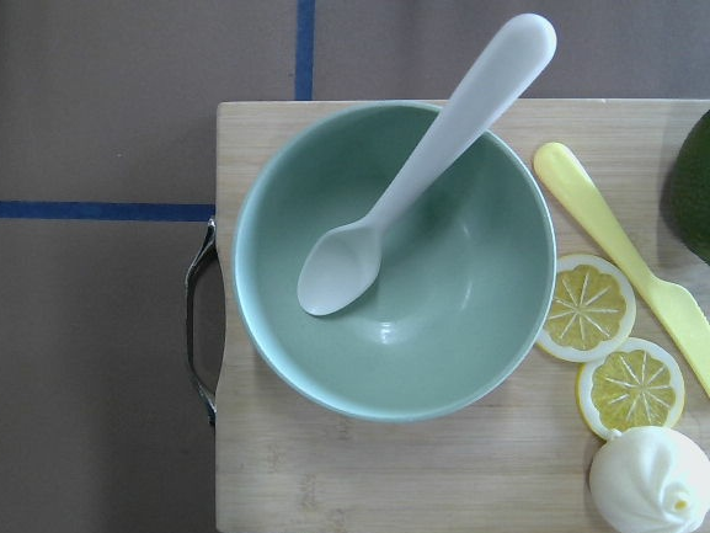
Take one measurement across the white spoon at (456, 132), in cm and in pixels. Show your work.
Real span ≈ 16.0 cm
Edge pixels: (304, 309), (549, 25)
Apparent span = √((549 - 304)² + (309 - 25)²) = 375 px
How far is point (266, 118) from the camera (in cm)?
31.3
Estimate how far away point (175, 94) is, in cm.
32.9
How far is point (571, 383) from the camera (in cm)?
31.2
